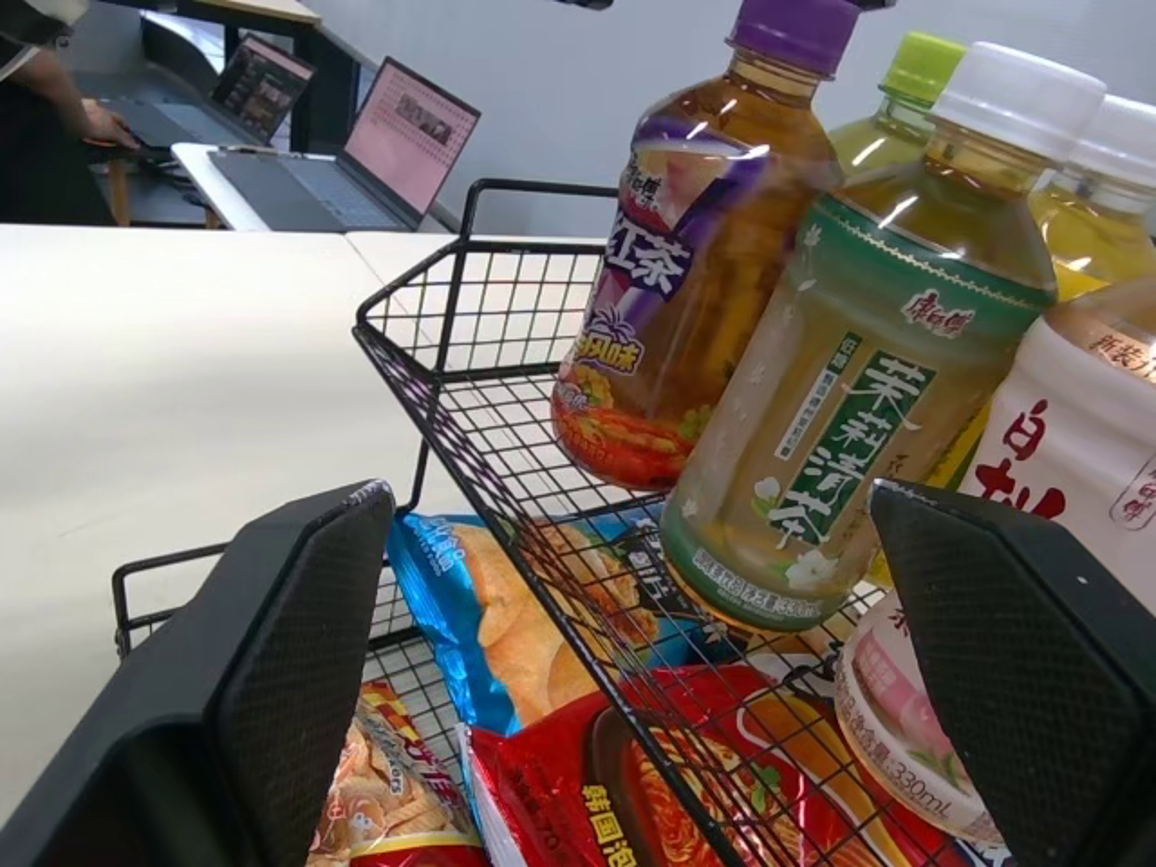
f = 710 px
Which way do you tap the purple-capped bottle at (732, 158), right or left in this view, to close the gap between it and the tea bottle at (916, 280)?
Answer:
right
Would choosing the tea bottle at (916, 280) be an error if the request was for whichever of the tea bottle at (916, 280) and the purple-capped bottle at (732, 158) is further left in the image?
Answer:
yes
